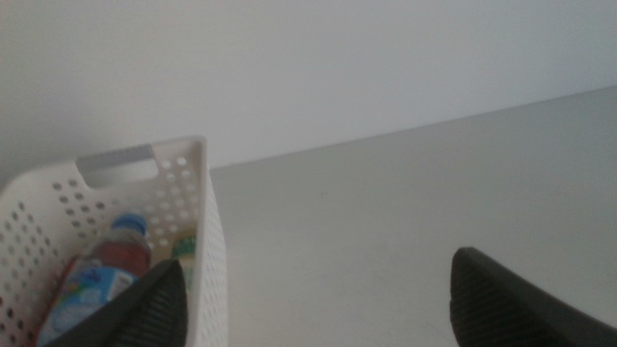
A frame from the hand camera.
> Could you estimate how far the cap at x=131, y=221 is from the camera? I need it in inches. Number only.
17.4
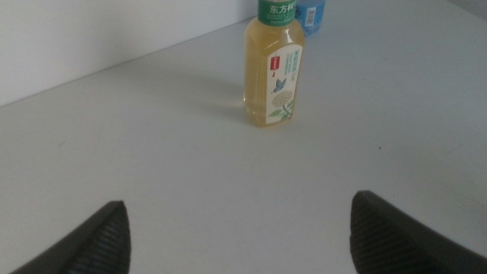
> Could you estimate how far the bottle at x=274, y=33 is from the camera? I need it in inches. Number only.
15.1
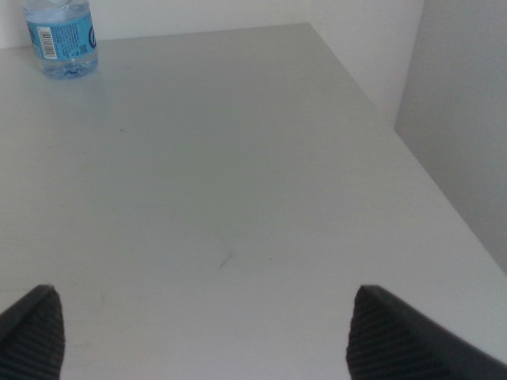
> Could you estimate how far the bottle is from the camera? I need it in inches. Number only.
19.1
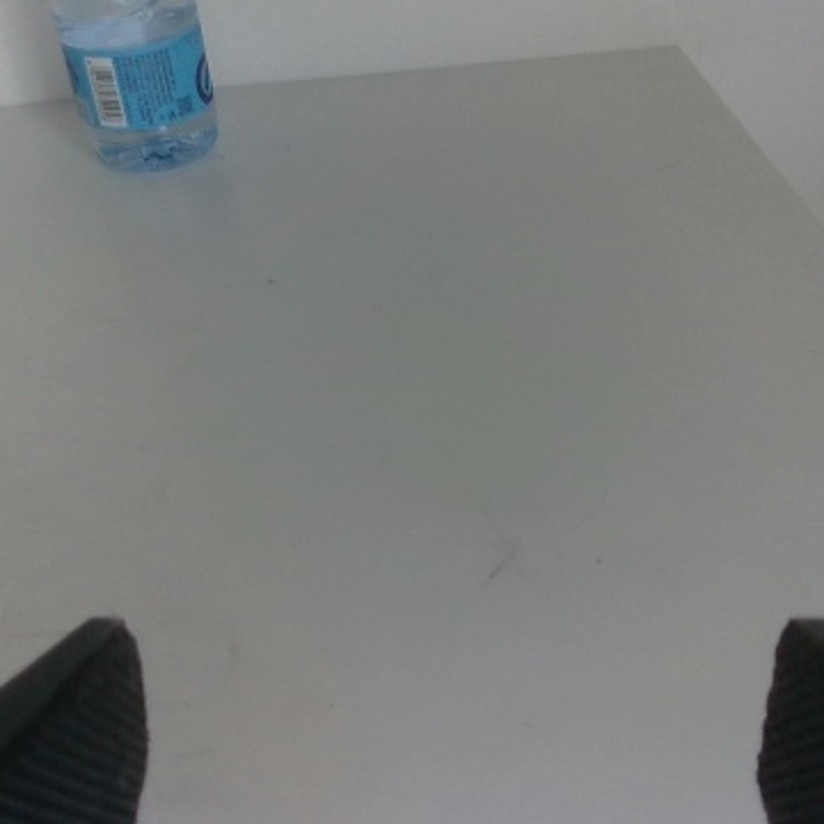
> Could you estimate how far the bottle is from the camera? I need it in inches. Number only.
19.1
